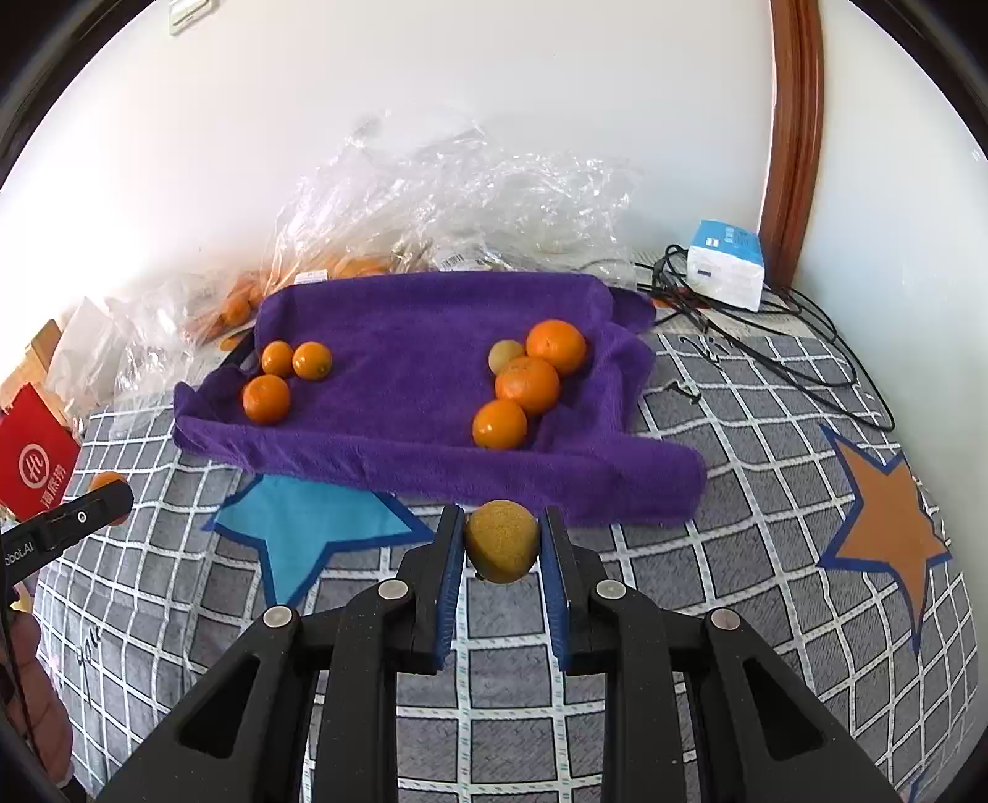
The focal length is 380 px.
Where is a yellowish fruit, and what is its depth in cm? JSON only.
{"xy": [502, 541], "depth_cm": 10.3}
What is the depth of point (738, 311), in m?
0.35
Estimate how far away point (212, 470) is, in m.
0.24
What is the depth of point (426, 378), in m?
0.28
